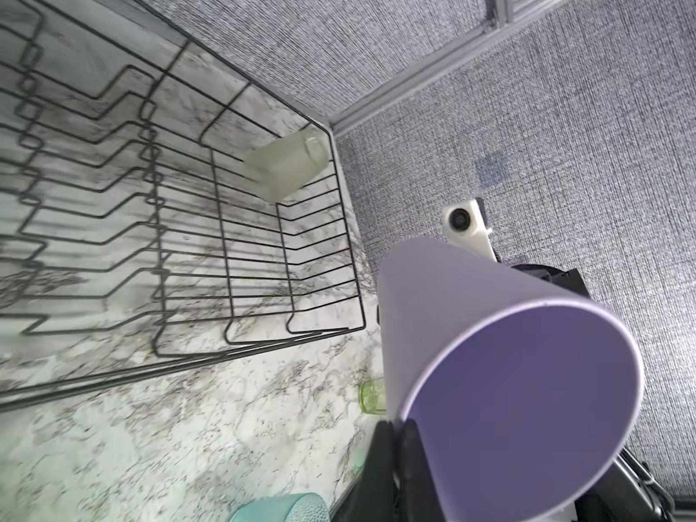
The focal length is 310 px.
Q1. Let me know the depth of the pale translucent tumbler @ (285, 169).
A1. Close to 476 millimetres.

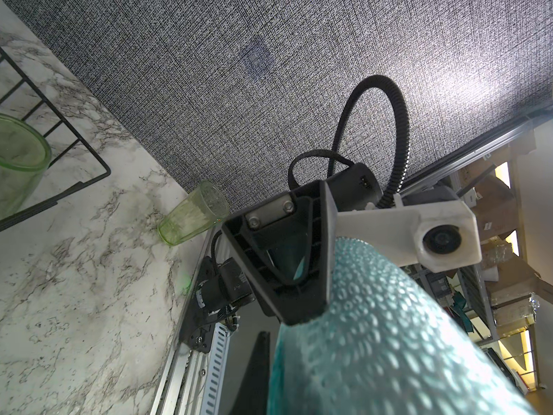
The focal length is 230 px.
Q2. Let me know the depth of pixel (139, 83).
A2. Close to 569 millimetres.

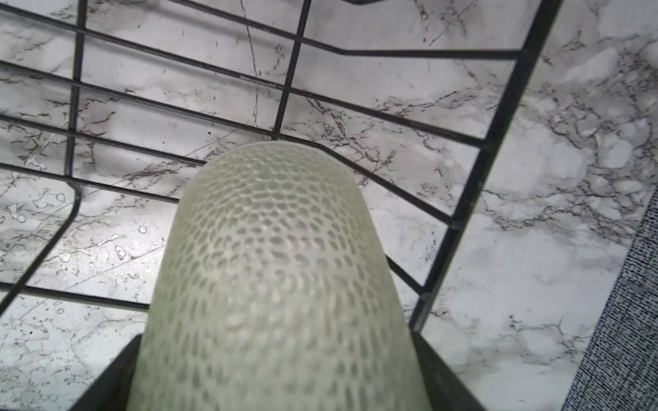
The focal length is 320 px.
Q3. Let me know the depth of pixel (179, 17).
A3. Close to 160 millimetres.

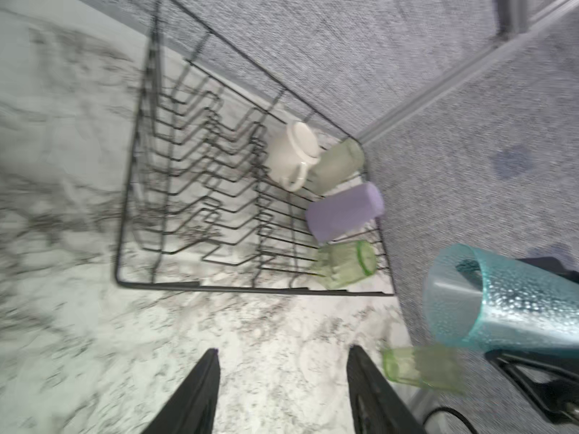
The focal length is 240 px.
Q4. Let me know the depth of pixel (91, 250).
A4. Close to 251 millimetres.

